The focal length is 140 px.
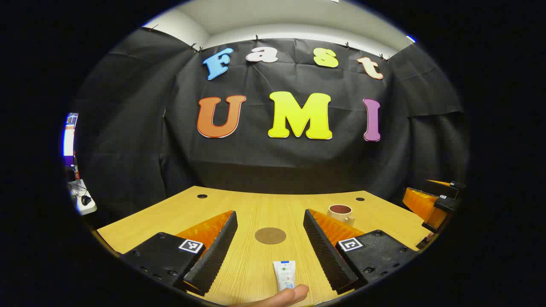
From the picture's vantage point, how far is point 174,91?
622mm

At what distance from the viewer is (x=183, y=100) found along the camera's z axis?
2.109 feet

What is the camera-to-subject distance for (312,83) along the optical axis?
67.6cm

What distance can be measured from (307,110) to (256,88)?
1.065 feet

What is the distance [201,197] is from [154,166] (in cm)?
39.6

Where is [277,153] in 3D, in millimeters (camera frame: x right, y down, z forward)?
(31, -18, 685)

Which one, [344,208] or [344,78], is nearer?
[344,208]

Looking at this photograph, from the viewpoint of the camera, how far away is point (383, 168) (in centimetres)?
67.0

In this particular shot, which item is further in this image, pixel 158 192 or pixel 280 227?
pixel 158 192

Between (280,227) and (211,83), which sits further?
(211,83)

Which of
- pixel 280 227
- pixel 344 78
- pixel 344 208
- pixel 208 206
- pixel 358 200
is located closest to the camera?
pixel 344 208

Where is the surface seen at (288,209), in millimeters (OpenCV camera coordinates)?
(72, 241, 505)

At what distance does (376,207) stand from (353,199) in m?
0.139

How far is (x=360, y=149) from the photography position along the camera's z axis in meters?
0.674

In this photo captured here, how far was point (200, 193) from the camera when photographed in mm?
596

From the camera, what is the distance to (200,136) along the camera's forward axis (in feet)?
2.231

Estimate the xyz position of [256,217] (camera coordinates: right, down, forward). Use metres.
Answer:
(-0.052, 0.242, 0.434)

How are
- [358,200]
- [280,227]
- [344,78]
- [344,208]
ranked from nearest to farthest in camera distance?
1. [344,208]
2. [280,227]
3. [358,200]
4. [344,78]

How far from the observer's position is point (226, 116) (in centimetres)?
68.8

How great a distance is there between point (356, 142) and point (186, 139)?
0.970 meters

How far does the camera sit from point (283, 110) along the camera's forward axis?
2.240 feet

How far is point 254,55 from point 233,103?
465 mm

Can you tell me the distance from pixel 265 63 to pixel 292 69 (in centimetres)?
18.4
